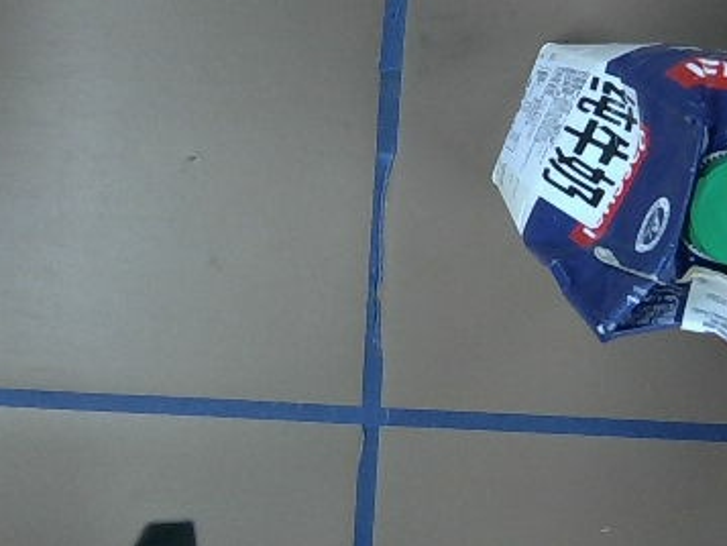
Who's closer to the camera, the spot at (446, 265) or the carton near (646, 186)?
carton near (646, 186)

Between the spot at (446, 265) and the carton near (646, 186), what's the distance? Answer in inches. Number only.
7.3

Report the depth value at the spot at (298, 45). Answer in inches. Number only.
17.1

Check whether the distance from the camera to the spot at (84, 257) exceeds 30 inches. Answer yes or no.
no

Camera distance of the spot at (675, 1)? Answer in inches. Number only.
16.5

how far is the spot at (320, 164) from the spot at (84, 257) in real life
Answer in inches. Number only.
4.9

